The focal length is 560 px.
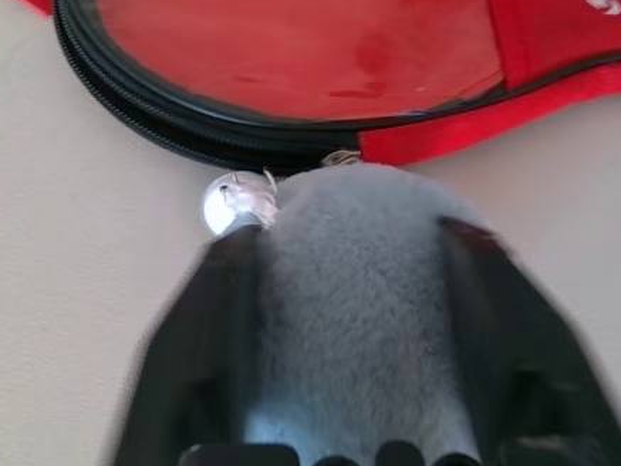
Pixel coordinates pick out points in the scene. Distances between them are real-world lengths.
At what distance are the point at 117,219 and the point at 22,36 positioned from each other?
0.09 metres

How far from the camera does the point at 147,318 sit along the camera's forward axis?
166 mm

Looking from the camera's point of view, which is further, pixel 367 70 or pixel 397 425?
pixel 367 70

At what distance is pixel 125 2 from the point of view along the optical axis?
19.9cm

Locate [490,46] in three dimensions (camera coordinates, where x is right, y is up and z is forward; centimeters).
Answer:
(6.4, 6.6, 19.5)

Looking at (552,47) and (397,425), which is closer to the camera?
(397,425)

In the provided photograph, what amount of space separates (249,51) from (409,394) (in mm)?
136

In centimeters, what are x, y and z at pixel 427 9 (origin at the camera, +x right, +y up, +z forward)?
(4.3, 8.2, 20.2)

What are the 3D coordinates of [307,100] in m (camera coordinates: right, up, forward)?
(-0.001, 0.045, 0.188)

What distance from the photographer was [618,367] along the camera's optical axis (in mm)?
172

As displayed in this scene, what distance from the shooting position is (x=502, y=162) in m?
0.20

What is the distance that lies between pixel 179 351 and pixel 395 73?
0.14m

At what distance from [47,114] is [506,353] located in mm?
170

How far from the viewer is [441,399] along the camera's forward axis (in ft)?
0.34

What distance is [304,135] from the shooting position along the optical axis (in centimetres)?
17.8

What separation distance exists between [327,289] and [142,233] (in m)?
0.09

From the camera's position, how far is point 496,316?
0.09m

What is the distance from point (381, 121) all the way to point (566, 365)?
115 millimetres

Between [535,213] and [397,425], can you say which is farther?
[535,213]

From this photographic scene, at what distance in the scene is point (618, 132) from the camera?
207 millimetres

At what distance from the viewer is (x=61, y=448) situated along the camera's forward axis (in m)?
0.15
